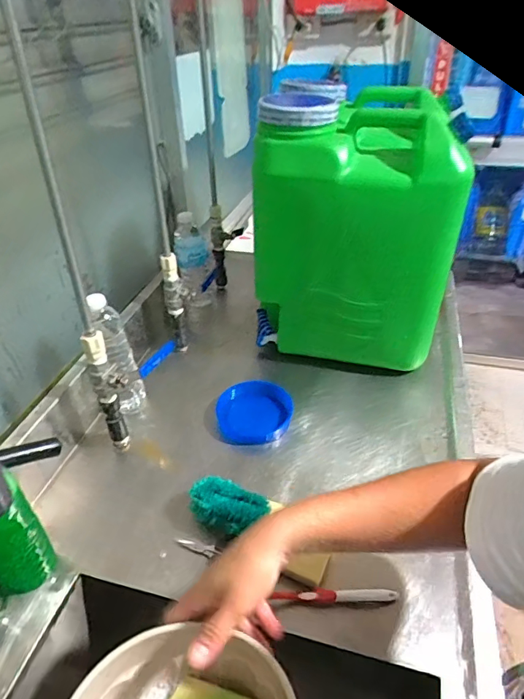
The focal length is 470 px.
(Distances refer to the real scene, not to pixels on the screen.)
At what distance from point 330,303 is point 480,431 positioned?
4.623ft

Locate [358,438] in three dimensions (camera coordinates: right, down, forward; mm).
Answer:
(153, 141, 742)

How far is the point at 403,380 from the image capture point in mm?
843

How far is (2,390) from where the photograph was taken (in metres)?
0.69

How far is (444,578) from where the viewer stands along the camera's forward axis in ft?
1.81

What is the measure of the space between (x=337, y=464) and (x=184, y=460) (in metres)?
0.23

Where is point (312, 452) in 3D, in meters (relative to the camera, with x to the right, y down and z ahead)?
(0.077, 0.158, 0.717)

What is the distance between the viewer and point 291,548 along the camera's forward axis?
1.324ft

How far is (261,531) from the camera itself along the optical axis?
411mm

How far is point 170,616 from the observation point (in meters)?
0.42

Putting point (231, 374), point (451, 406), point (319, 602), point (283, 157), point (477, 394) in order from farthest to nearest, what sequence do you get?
point (477, 394) → point (231, 374) → point (451, 406) → point (283, 157) → point (319, 602)

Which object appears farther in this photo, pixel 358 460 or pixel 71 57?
pixel 71 57

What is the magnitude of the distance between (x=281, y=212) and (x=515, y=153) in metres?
1.35

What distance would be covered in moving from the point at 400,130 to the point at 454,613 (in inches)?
25.58

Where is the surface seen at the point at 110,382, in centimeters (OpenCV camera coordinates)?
(-20.5, 4.5, 63.4)

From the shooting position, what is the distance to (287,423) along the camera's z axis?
0.74m

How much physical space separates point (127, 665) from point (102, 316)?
0.46m

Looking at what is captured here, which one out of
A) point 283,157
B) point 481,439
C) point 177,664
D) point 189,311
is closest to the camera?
point 177,664

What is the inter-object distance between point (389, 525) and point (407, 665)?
186 millimetres

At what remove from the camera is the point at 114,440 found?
2.337 ft

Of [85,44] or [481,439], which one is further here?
[481,439]

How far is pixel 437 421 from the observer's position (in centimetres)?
75.9

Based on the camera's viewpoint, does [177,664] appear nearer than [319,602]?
Yes
